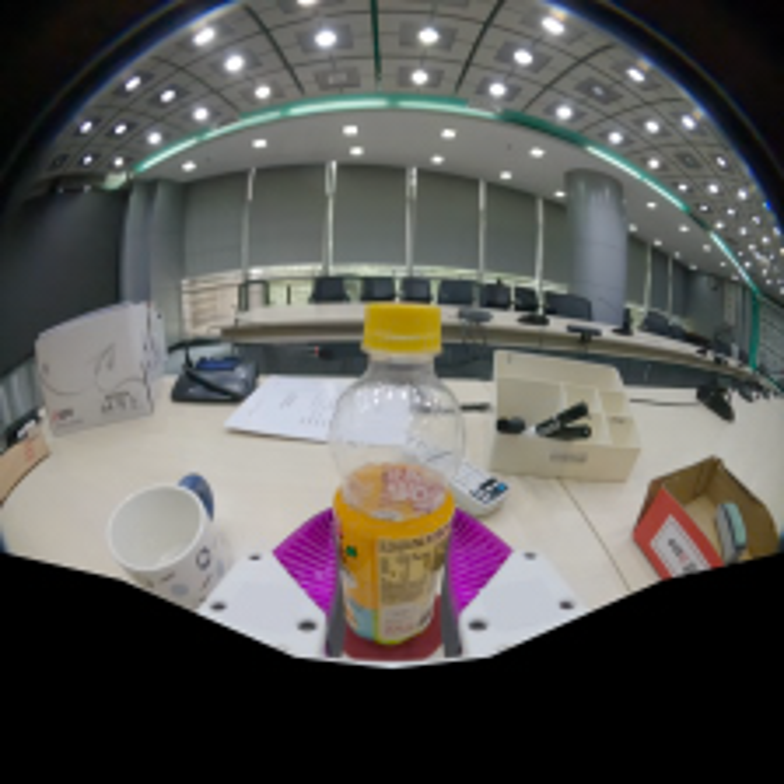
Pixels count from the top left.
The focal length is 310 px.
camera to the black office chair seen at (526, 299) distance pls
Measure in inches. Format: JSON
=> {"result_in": 206.2}
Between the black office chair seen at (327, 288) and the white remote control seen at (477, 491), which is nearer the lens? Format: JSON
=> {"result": "white remote control"}
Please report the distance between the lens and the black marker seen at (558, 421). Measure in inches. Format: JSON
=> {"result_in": 12.4}
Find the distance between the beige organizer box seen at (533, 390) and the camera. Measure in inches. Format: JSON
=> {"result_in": 16.1}
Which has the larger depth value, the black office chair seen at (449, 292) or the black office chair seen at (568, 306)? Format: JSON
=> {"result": "black office chair seen at (449, 292)"}
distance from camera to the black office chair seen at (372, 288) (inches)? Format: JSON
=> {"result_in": 175.8}
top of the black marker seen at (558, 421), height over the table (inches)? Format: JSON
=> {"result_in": 4.1}
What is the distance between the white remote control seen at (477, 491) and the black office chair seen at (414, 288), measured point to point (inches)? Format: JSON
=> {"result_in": 187.2}
